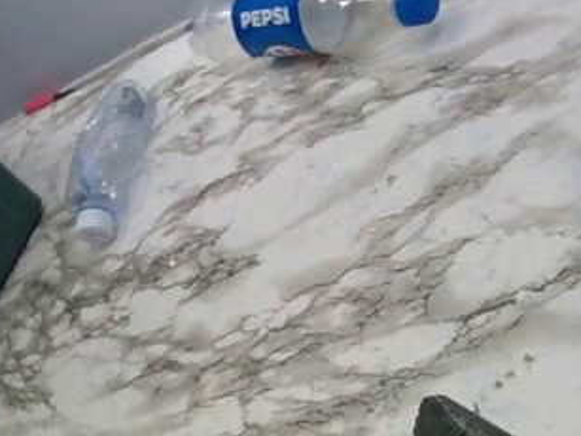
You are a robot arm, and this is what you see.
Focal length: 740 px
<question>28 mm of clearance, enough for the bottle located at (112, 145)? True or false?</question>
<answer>False.</answer>
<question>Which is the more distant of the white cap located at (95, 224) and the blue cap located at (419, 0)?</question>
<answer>white cap</answer>
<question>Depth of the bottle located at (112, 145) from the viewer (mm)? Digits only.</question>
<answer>699</answer>
